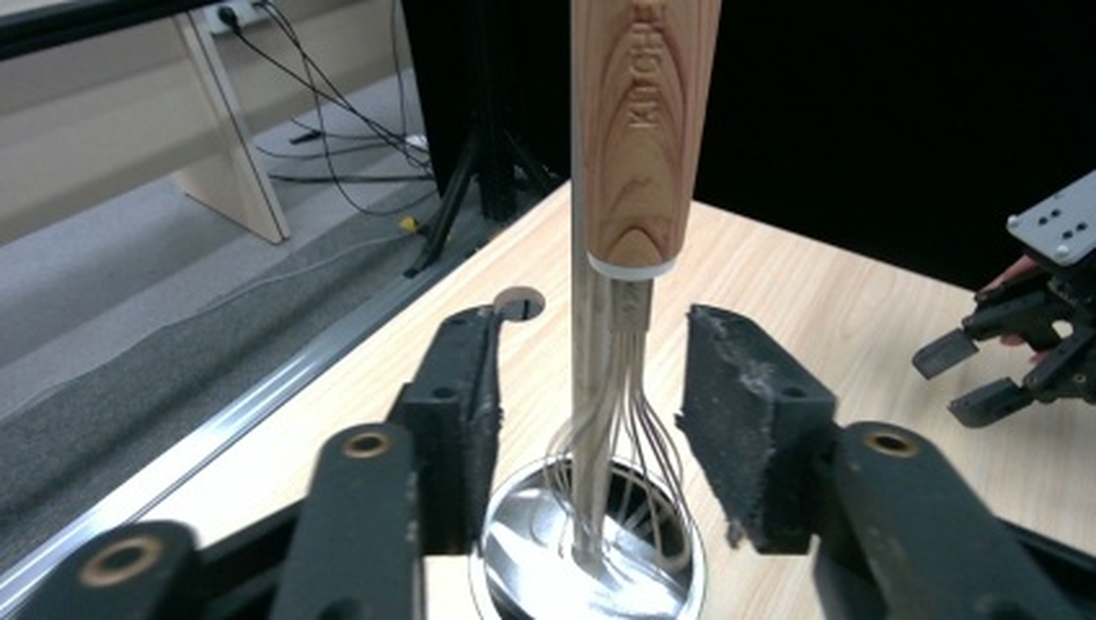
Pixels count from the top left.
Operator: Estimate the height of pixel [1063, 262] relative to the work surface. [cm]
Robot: Its height is 15.5cm.
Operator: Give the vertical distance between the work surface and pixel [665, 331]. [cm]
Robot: It's 0.0cm up.
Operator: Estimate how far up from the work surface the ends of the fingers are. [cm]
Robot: I'd estimate 27.6cm.
